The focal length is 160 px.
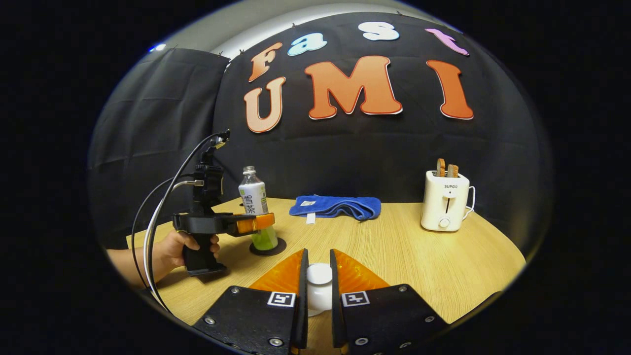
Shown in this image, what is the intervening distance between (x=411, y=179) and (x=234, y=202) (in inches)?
33.76

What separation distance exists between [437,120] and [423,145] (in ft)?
0.41

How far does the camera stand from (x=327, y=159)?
64.4 cm

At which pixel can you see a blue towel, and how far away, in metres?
(337, 206), 0.539 metres

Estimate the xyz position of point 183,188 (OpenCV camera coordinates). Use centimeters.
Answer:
(-73.2, 4.2, 63.9)

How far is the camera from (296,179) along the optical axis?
73.7 centimetres

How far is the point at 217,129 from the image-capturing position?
906 mm

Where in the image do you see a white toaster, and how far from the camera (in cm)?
[443, 199], 28.9 cm

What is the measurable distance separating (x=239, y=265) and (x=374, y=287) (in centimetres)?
31.3

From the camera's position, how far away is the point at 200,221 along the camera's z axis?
0.557 feet

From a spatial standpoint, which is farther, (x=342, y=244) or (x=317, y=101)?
(x=317, y=101)

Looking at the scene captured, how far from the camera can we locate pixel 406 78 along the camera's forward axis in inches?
15.00

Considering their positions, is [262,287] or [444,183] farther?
[444,183]

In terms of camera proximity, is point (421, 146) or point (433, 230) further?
point (421, 146)

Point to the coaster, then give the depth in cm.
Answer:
[281, 247], 35.2 cm

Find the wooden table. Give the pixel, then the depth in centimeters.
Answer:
(419, 261), 22.7 centimeters

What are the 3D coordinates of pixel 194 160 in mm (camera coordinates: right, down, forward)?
(-749, -145, 748)

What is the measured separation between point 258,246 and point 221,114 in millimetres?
1025

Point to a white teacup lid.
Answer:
(319,273)

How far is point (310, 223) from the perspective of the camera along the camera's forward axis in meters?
0.51

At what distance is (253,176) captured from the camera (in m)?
0.29

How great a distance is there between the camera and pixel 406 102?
423mm
